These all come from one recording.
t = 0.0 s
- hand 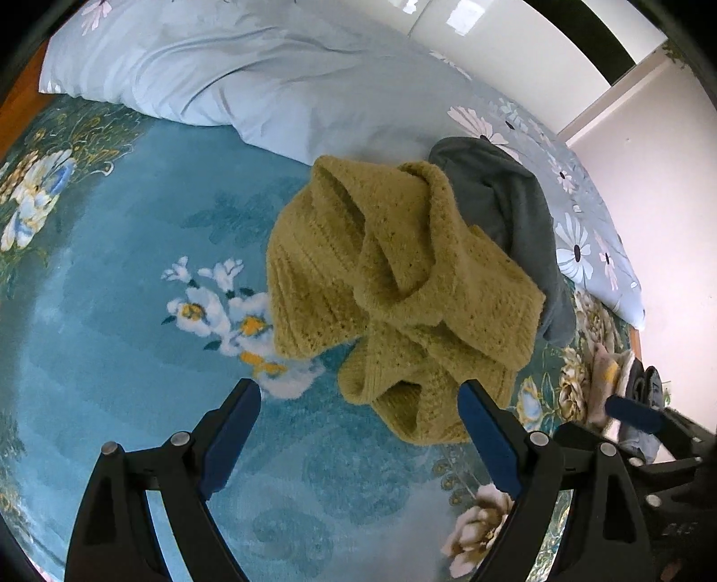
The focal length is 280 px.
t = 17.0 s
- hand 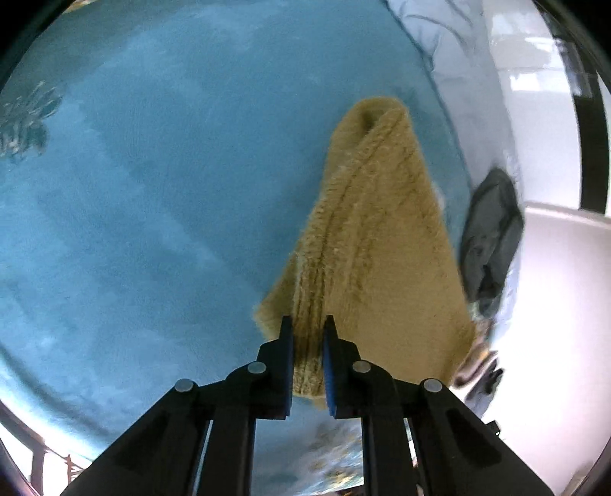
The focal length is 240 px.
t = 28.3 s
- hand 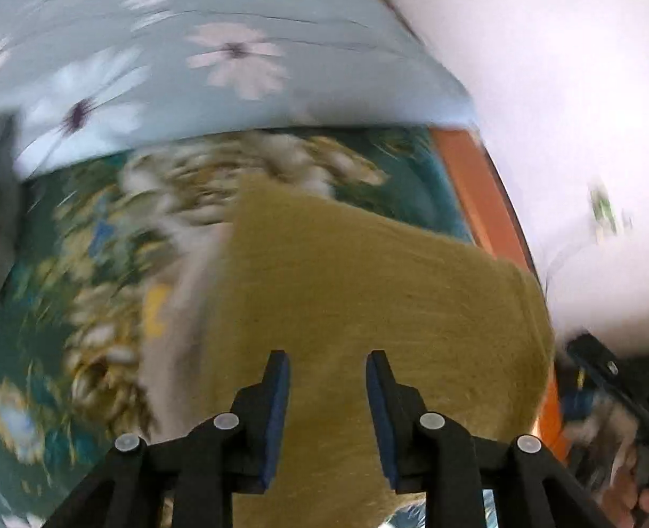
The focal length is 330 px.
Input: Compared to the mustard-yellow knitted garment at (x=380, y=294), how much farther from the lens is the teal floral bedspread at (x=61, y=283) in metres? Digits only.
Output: 0.089
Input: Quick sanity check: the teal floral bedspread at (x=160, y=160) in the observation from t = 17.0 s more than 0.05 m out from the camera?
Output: yes
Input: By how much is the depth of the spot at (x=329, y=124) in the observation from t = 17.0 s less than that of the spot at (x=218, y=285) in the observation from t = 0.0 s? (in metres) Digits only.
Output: 0.072
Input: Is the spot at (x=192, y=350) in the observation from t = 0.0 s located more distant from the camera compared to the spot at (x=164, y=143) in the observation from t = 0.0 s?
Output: no
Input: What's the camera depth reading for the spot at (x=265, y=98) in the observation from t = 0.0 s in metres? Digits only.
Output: 0.270
